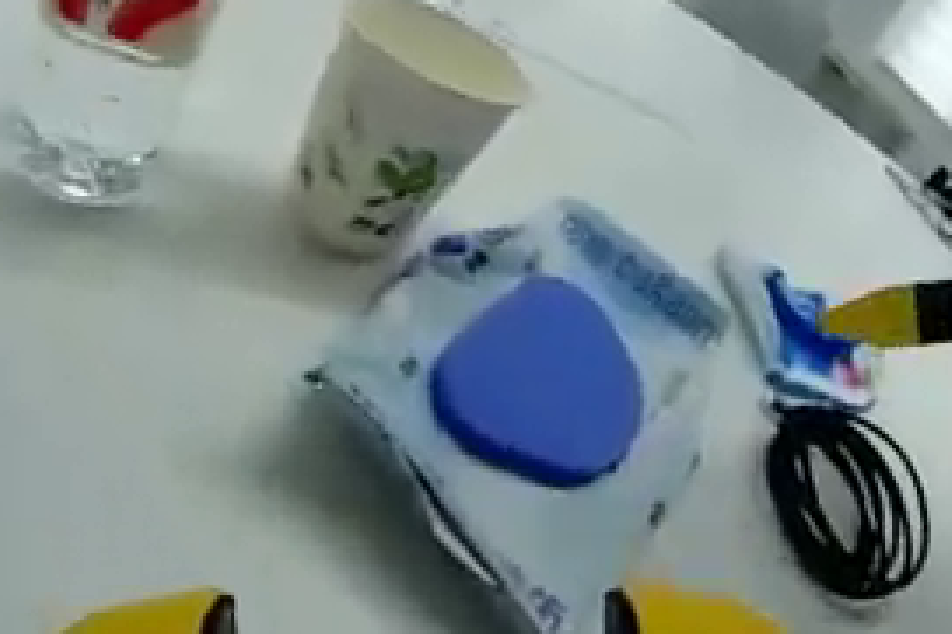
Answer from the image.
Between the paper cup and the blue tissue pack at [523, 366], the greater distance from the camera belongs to the blue tissue pack.
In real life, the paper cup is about 10 centimetres long.
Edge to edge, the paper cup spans 6 centimetres.
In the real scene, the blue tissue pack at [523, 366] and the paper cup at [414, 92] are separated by 11 centimetres, point to point.
